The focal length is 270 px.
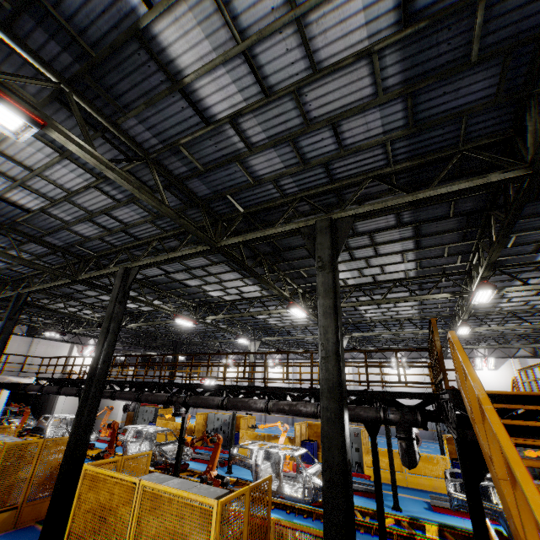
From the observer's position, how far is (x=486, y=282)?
31.9 ft

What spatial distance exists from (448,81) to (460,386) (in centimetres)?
540

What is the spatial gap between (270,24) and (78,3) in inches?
113

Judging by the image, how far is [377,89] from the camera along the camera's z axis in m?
4.91

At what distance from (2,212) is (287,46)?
34.9ft

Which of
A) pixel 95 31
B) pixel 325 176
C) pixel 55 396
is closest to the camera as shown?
pixel 95 31

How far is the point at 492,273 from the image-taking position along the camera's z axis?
36.8 feet

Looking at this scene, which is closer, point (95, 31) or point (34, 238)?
point (95, 31)

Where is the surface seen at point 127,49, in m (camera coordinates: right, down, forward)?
(-2.39, -3.72, 4.55)

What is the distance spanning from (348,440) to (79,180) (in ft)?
30.1

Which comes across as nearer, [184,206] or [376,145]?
[376,145]

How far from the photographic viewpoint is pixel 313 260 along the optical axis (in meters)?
11.5

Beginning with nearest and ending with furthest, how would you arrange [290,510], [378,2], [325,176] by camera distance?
[378,2], [325,176], [290,510]

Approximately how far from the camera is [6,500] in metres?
8.00

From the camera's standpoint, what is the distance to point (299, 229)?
283 inches

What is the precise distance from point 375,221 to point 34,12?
8.72 m

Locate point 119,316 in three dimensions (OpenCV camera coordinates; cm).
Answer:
(-528, 164, 946)

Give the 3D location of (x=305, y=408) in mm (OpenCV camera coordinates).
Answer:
(1232, 4767, 9273)

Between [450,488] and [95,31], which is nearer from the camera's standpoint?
[95,31]

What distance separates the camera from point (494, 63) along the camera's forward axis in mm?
4504

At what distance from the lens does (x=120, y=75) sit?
16.2 feet

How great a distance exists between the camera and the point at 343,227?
656 centimetres

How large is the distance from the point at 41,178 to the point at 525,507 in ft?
35.9
